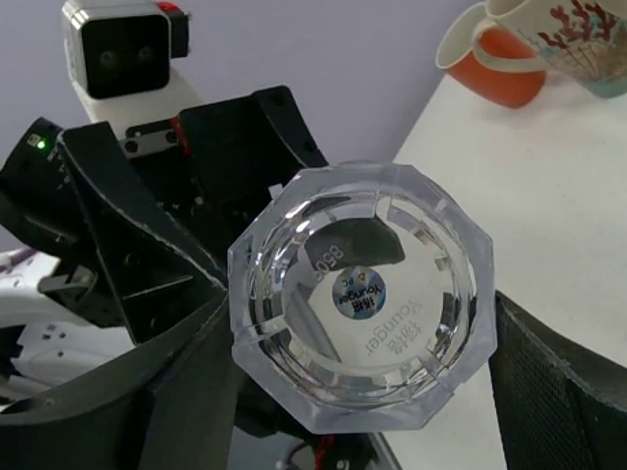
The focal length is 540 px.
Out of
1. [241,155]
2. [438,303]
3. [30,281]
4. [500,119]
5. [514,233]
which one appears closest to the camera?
[438,303]

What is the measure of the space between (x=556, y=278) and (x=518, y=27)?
210mm

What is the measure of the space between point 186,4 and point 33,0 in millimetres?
180

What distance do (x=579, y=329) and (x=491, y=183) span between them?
0.22m

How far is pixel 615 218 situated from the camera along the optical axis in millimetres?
400

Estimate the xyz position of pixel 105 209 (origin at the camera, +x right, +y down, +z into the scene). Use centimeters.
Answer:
(-8.7, -1.1, 23.5)

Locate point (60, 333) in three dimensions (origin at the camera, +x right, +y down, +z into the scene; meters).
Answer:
(-0.239, 0.093, 0.536)

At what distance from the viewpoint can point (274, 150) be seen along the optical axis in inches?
10.87

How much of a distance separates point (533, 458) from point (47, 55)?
0.77 meters

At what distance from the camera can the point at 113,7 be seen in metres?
0.25

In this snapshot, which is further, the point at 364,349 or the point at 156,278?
the point at 156,278

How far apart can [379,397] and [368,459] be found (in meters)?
0.46

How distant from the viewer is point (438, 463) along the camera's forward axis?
1.490 ft

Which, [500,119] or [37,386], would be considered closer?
[37,386]

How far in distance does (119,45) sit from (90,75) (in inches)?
0.74

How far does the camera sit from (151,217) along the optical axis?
22.3 centimetres

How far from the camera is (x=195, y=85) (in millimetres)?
756

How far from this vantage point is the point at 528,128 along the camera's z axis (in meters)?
0.55

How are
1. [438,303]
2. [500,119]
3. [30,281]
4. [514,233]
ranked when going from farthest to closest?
[500,119]
[514,233]
[30,281]
[438,303]

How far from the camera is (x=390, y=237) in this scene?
0.12 meters

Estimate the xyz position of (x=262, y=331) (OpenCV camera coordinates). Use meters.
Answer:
(-0.011, 0.021, 0.121)

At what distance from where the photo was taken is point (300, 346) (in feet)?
0.40

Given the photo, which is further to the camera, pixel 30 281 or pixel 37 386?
pixel 37 386
